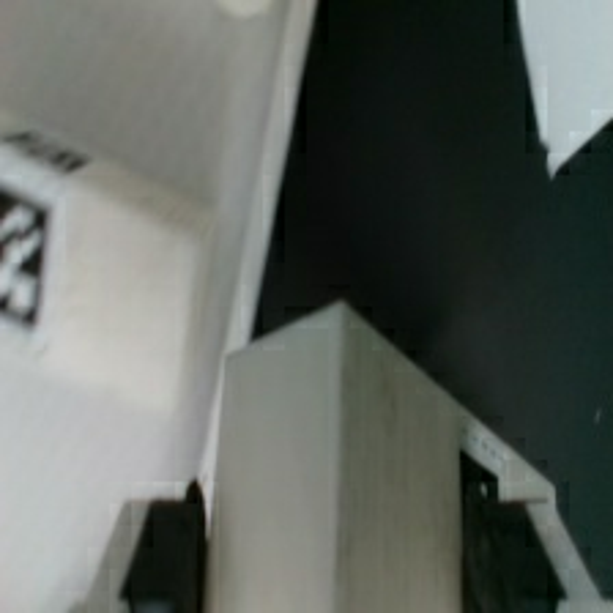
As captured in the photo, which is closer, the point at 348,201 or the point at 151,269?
the point at 151,269

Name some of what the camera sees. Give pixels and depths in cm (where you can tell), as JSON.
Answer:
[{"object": "tabletop", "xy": [403, 192], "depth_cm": 15.9}, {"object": "leg", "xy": [343, 452]}]

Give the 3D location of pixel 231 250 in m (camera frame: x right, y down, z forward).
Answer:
(-0.028, -0.010, 0.154)

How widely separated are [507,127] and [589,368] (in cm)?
6.6

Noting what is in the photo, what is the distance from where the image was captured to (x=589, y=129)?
160 millimetres

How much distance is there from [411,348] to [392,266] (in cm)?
2.0

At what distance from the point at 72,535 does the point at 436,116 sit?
16.1cm

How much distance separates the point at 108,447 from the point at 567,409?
0.179 m

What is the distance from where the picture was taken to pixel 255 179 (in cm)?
15.2

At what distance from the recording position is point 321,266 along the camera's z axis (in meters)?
0.160

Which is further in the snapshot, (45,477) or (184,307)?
(45,477)

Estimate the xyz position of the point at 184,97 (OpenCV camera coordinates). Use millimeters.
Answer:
(-43, -39, 147)

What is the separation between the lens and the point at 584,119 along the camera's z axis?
0.160 meters

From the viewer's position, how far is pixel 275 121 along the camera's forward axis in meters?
0.123

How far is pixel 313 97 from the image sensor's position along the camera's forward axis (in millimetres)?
152

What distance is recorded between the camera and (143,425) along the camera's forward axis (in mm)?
160

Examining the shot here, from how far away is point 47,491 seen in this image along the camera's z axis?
0.161 metres
